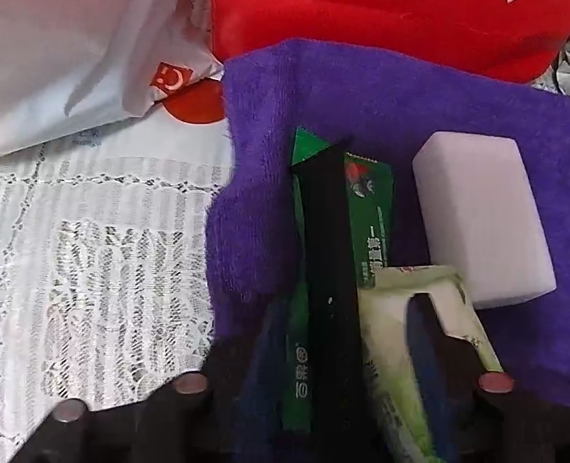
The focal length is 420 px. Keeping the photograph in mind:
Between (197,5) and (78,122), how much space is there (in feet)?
0.321

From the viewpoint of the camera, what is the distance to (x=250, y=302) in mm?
135

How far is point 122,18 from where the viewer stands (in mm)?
156

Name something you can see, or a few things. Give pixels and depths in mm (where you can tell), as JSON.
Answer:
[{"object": "desk", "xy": [10, 215], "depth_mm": 170}, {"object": "long green sachet", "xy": [372, 230], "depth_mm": 174}, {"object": "green-and-white tissue pack", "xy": [409, 378]}]

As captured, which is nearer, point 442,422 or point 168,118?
point 442,422

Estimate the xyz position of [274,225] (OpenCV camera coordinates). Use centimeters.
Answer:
(-0.4, -0.2, 15.1)

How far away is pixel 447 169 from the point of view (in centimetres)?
17.0

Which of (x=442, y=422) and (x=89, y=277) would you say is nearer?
(x=442, y=422)

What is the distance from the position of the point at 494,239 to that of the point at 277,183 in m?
0.093

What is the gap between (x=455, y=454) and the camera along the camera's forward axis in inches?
2.49

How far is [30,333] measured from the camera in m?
0.151

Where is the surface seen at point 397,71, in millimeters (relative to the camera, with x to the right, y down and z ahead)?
(56, -81, 193)

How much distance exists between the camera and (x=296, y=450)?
0.123 m

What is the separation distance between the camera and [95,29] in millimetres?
145

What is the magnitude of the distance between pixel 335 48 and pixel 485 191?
0.101m

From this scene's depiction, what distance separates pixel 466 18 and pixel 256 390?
21.2 cm

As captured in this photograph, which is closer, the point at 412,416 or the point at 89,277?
the point at 412,416

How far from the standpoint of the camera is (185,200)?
0.188m
